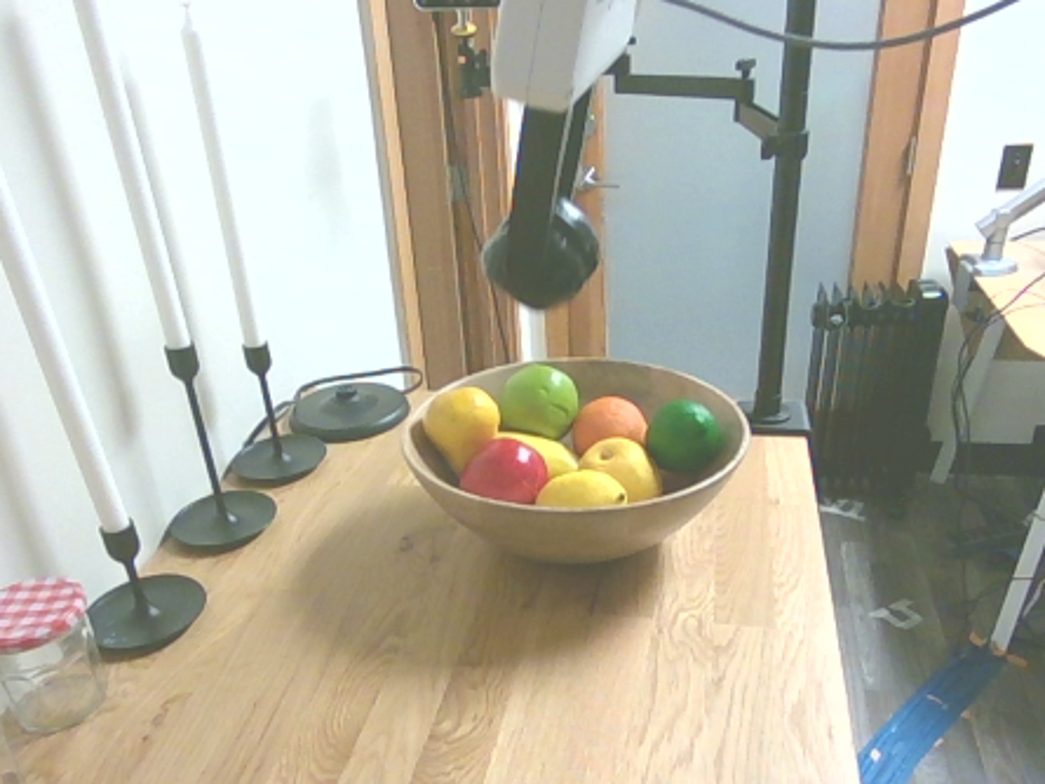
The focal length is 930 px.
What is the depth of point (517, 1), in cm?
35.6
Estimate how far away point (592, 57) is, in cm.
40.0
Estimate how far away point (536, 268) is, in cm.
47.9
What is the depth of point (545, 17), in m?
0.356
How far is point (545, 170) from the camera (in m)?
0.441
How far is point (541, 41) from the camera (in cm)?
36.0
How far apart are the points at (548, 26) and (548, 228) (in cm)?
11.6
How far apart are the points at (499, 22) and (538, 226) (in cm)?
11.6
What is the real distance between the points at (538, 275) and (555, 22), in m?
0.143
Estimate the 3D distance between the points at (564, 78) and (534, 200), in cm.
9.2
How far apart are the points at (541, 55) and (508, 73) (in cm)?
1.5
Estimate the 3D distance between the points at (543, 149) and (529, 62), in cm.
7.2
